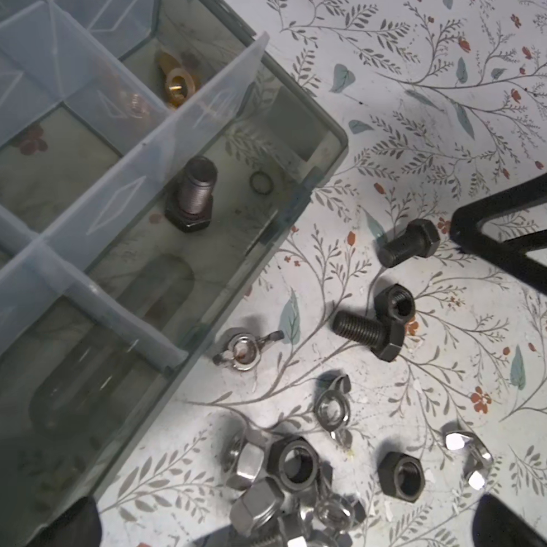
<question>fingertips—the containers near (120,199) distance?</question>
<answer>approximately 13.2 cm</answer>
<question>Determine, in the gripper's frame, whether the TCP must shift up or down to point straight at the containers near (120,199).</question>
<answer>up</answer>
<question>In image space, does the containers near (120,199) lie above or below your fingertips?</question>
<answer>above</answer>
